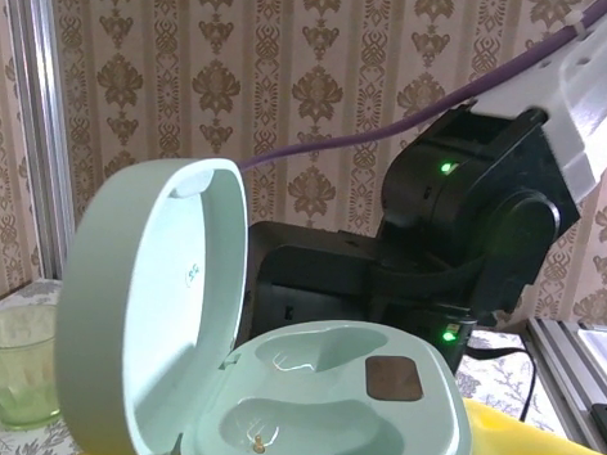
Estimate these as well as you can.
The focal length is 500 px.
1. What's the distance from my viewpoint to the open case located at column 332, row 441?
approximately 69 millimeters
2. Work out how far the open case located at column 332, row 441 is from the surface at column 520, row 273.
approximately 172 millimeters
3. Estimate depth: the surface at column 282, row 432.
approximately 71 millimeters
4. How much extra depth does the surface at column 356, row 52 have over the surface at column 520, row 273?
approximately 443 millimeters
5. camera distance: the surface at column 534, row 25 less than the surface at column 183, row 154? Write 1 for yes and 0 for no.
1
6. Which one is farther, camera-wise: the surface at column 593, row 242 or the surface at column 597, row 72?
the surface at column 593, row 242
